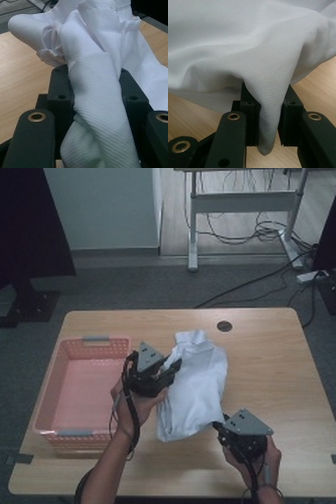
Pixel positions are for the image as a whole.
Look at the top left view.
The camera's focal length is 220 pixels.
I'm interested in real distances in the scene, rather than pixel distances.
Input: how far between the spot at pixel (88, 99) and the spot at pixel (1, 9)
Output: About 80.5 inches.
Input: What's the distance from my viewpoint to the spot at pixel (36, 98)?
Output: About 13.7 inches.
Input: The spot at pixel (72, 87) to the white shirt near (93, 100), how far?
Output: About 0.5 inches.
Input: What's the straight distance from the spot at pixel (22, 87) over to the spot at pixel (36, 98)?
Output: About 1.4 inches.
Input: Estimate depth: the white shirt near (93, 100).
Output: About 3.1 inches.
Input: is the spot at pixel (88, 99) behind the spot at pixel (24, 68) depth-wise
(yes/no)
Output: No.
